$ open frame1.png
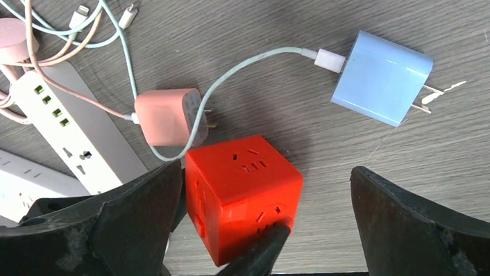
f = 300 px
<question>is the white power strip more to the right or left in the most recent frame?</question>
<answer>left</answer>
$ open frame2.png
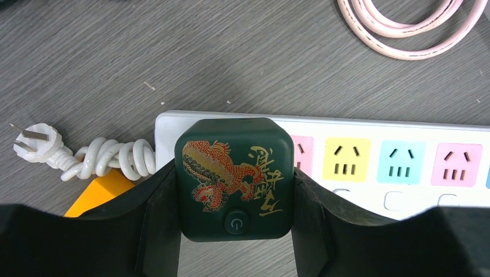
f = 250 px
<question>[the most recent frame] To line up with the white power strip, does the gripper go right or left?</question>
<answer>right</answer>
